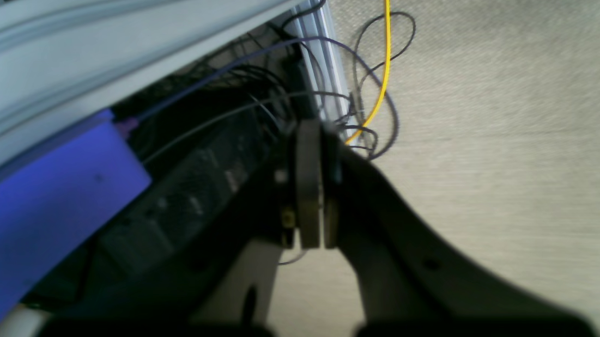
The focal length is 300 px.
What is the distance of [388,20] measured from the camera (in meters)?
0.50

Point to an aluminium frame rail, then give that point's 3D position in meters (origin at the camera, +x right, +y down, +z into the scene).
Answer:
(132, 28), at (-0.100, -0.084, 0.181)

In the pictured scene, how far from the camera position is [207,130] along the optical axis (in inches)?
20.24

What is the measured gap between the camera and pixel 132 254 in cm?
38.2

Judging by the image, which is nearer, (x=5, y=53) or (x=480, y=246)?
(x=5, y=53)

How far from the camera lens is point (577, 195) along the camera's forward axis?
2.066 feet

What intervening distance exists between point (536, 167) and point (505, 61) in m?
0.26

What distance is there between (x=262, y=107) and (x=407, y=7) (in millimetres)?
337

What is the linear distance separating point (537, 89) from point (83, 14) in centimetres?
67.3

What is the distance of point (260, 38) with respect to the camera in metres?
0.58

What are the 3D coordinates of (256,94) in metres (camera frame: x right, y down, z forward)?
(-0.093, -0.163, 0.656)

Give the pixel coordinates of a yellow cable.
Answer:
[388,44]

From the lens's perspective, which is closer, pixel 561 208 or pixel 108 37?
pixel 108 37

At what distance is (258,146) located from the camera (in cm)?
62.5

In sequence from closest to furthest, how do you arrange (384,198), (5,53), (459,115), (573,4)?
(384,198) < (5,53) < (573,4) < (459,115)

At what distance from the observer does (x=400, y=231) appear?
0.219ft

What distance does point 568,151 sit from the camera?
22.77 inches

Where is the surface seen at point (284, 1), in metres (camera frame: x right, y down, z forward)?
(-0.019, -0.208, 0.368)

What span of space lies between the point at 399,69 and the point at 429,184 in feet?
1.00
